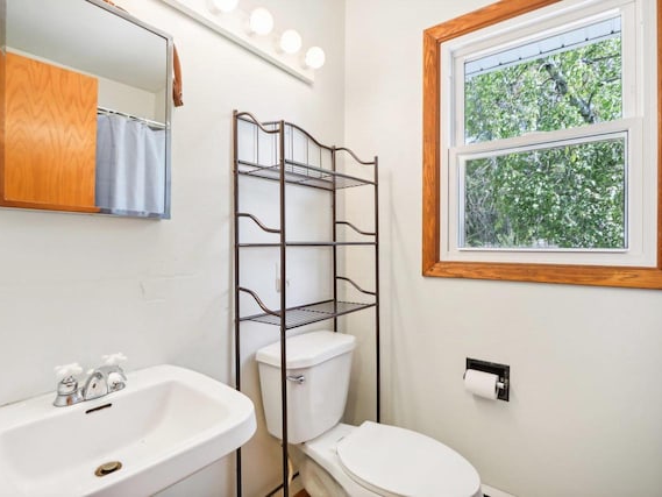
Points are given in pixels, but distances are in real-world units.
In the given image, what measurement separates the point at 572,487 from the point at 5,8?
225 cm

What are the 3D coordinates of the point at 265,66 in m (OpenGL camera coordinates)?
(-0.27, 0.75, -1.43)

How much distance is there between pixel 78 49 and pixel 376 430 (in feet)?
5.08

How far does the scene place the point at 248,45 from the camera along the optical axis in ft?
4.35

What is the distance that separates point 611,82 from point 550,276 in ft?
2.47

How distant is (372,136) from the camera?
1.77 m

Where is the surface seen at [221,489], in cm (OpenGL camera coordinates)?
(-39, -87, -123)

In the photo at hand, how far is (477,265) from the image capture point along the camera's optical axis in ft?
4.90

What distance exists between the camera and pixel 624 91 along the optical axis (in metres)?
1.26

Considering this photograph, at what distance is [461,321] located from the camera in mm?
1524

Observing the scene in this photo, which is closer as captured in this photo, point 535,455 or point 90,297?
point 90,297

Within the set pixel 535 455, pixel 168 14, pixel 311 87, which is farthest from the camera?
pixel 311 87

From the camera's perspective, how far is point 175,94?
42.6 inches

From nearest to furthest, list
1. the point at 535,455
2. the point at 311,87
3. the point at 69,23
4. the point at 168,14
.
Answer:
the point at 69,23 < the point at 168,14 < the point at 535,455 < the point at 311,87

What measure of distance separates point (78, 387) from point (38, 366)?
0.11 meters

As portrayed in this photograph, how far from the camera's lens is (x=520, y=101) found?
1483 mm

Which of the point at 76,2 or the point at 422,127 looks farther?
the point at 422,127

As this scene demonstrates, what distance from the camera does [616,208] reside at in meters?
1.29

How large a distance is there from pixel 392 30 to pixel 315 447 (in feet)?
6.24

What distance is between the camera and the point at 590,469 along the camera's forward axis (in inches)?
49.8

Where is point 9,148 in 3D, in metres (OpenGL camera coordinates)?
(-0.75, 0.23, -0.79)

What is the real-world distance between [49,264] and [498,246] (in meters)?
1.58

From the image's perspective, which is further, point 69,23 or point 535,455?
point 535,455
